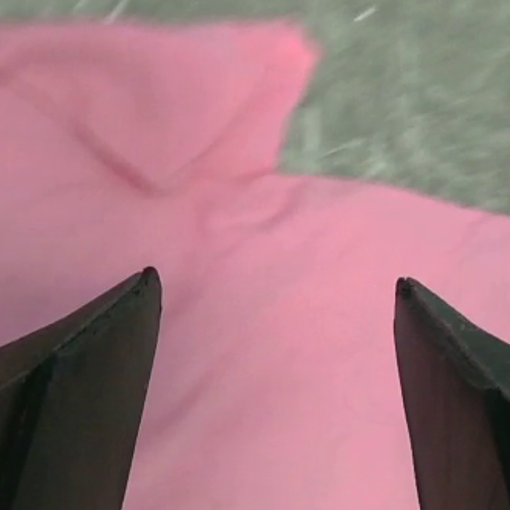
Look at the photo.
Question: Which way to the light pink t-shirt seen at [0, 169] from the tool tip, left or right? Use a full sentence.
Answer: To reach the light pink t-shirt seen at [0, 169], the hand has to go left.

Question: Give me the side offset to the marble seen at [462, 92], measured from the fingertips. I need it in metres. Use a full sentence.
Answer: Taken left-right from the claw, the marble seen at [462, 92] is located 0.136 metres right.

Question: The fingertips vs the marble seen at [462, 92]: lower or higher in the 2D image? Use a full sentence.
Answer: The fingertips are lower in the 2D image.

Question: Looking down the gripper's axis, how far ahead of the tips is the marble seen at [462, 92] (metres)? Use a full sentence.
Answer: The along-axis distance from the fingertips to the marble seen at [462, 92] works out to 0.318 metres.

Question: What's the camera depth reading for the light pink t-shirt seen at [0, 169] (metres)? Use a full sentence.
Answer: The light pink t-shirt seen at [0, 169] lies at roughly 0.284 metres from the camera.

